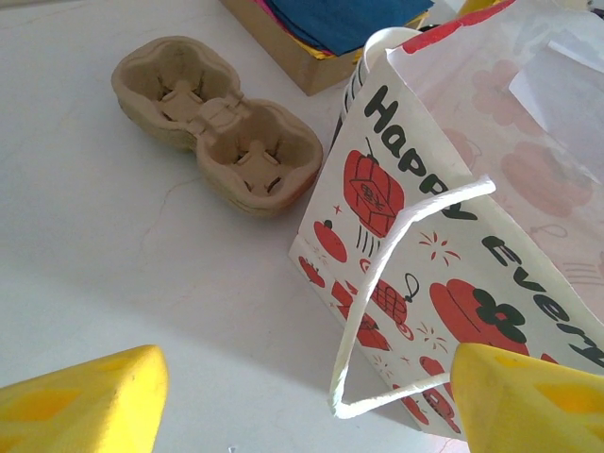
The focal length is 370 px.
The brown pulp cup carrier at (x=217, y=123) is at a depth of 0.343 metres.
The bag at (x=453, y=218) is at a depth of 0.156 metres.
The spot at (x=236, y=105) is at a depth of 0.365 metres.
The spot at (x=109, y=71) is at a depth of 0.426 metres.
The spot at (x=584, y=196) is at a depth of 0.225 metres.
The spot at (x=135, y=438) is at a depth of 0.079 metres.
